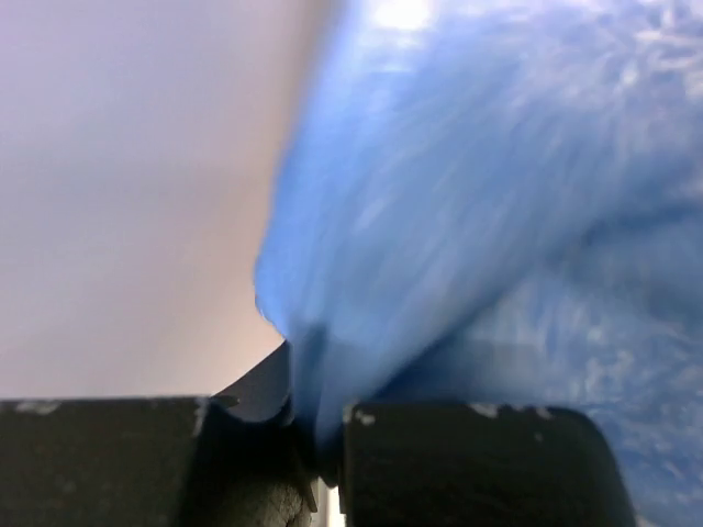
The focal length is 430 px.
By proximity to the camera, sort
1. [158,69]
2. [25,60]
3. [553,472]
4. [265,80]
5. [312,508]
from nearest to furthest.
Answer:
1. [553,472]
2. [312,508]
3. [25,60]
4. [158,69]
5. [265,80]

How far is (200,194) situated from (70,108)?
7.9 centimetres

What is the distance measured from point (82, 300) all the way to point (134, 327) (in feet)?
0.105

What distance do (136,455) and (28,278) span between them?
0.640 ft

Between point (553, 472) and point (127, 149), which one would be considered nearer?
point (553, 472)

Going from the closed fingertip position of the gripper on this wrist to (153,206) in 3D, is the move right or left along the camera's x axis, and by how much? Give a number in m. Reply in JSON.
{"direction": "left", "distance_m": 0.099}

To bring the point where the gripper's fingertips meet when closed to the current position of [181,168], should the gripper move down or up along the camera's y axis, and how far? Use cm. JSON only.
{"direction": "up", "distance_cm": 7.3}

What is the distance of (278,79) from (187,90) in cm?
7.9

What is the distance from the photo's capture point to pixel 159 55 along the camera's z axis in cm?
22.0

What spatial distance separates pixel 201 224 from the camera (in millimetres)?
257

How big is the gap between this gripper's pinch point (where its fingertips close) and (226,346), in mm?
162

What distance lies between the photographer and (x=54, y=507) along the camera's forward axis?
29 millimetres

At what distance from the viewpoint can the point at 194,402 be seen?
3.4 centimetres

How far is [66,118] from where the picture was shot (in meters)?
0.187

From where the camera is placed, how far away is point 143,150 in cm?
21.9

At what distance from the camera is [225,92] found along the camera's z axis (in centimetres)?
25.9

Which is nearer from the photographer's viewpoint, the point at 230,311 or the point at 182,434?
the point at 182,434

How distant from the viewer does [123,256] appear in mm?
218

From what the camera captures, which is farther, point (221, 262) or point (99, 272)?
point (221, 262)

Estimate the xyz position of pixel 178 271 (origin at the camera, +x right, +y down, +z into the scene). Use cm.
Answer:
(-9.8, 0.2, 24.7)

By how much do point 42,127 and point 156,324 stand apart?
0.111 meters

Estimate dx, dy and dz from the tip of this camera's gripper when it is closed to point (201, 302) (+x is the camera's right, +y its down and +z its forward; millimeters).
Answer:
(-86, 4, 115)

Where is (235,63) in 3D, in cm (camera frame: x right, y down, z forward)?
(-6.9, -12.6, 26.2)

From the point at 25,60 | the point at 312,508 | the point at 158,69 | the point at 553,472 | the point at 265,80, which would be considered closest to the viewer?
the point at 553,472

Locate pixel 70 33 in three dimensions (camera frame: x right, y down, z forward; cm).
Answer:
(-12.0, -10.1, 18.4)

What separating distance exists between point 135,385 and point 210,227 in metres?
0.099

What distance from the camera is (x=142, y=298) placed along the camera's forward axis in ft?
0.755
